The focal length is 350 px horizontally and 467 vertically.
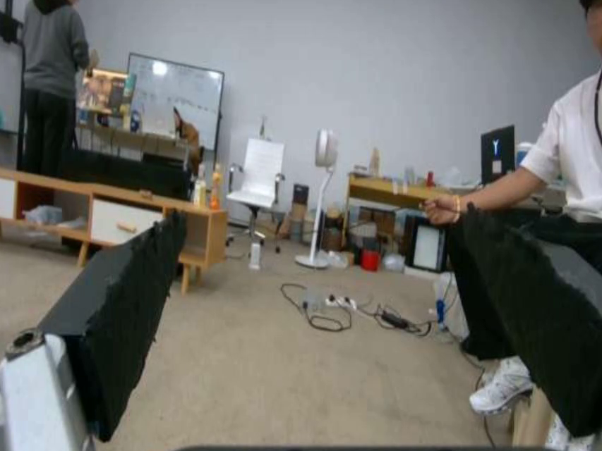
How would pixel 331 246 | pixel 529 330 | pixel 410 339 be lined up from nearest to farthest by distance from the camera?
pixel 529 330 < pixel 410 339 < pixel 331 246

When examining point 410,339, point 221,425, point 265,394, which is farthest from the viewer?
point 410,339

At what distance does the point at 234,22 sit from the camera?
16.833 feet

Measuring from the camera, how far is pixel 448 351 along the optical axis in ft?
6.58

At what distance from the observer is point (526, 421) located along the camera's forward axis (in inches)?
42.43

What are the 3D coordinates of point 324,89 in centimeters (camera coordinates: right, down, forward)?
(34.8, -151.1, 507.7)

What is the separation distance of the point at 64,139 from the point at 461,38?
4.91 m

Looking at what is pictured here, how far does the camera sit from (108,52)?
5280mm

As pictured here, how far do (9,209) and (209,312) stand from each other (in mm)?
1371

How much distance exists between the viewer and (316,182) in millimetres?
5127

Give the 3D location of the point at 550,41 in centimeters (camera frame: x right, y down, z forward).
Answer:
(345.7, -191.4, 472.8)

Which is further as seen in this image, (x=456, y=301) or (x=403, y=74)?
(x=403, y=74)

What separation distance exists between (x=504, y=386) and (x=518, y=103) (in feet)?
15.24

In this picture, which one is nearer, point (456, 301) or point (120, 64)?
point (456, 301)

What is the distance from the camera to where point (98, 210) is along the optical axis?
6.900ft

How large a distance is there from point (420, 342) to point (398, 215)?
2.89 metres

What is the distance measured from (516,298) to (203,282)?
2.41 metres

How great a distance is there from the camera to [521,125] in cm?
480.4

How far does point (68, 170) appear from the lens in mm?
2326

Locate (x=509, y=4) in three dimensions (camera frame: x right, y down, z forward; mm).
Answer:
(2908, -2318, 4755)

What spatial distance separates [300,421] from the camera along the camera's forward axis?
45.79 inches

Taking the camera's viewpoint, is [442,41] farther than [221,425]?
Yes

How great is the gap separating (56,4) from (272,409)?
309.3 cm
